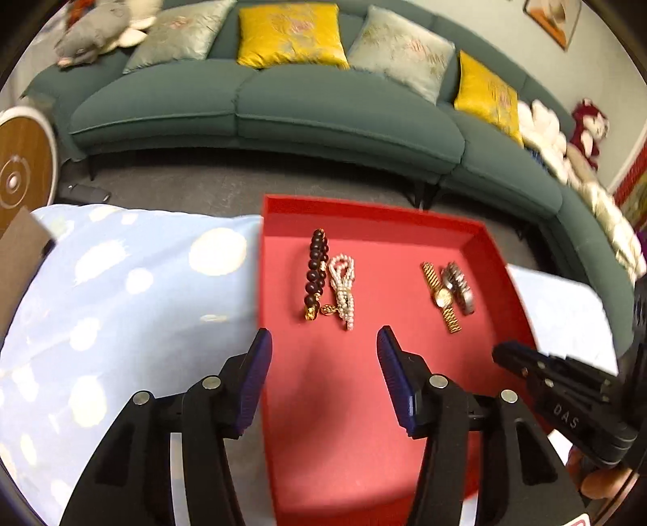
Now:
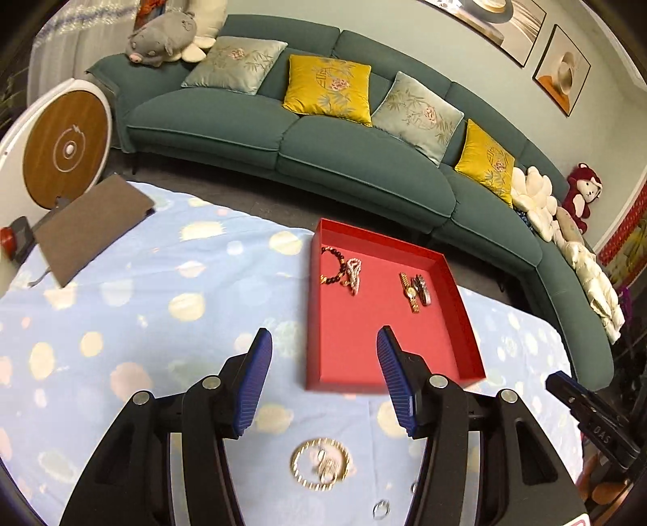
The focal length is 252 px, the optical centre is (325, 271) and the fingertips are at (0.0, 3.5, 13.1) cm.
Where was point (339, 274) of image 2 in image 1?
[316, 293]
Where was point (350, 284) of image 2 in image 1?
[338, 312]
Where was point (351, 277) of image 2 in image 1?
[338, 297]
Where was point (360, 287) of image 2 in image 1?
[356, 311]
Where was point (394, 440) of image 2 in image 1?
out of view
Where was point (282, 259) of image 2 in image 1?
[212, 286]
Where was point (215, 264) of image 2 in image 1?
[113, 318]
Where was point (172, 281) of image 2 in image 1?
[65, 359]
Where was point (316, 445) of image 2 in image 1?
out of view
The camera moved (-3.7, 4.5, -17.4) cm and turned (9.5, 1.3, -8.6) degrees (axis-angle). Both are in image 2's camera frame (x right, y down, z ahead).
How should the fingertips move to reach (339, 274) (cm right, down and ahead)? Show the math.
Match in image 1: (316, 293)
Lens distortion: small
Corrected for the turn = (316, 293) rotated by (-9.5, -1.3, 8.6) degrees = (303, 334)
Disparity in y = 334 - 274 = 60 px
Pixels from centre = 334 - 271 = 63 px
Depth = (focal length × move down - pixels from centre × move ahead) / disparity = (252 × 4.5 - 63 × (-17.4)) / 60 = (1134 - (-1096.2)) / 60 = 2230.2 / 60 = 37.2 cm
Right of the camera = (x - centre x) × depth / focal length = (339 - 325) × 37.2 / 252 = 2.1 cm
Down from the camera = (y - centre y) × depth / focal length = (274 - 271) × 37.2 / 252 = 0.4 cm
From the fingertips = (right, down, depth) - fingertips = (2.1, 0.4, 37.2) - (0.0, 3.5, 13.1) = (2.1, -3.1, 24.1) cm
Between the fingers? no
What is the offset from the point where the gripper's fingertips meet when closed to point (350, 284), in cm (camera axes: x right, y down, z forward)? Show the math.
Match in image 1: (338, 312)
Lens distortion: small
Corrected for the turn = (338, 312) rotated by (-9.5, -1.3, 8.6) degrees = (323, 357)
Disparity in y = 357 - 284 = 73 px
Pixels from centre = 357 - 271 = 86 px
Depth = (focal length × move down - pixels from centre × move ahead) / disparity = (252 × 4.5 - 86 × (-17.4)) / 73 = (1134 - (-1496.4)) / 73 = 2630.4 / 73 = 36.0 cm
Right of the camera = (x - centre x) × depth / focal length = (350 - 325) × 36.0 / 252 = 3.6 cm
Down from the camera = (y - centre y) × depth / focal length = (284 - 271) × 36.0 / 252 = 1.9 cm
From the fingertips = (right, down, depth) - fingertips = (3.6, 1.9, 36.0) - (0.0, 3.5, 13.1) = (3.6, -1.6, 22.9) cm
Between the fingers? no
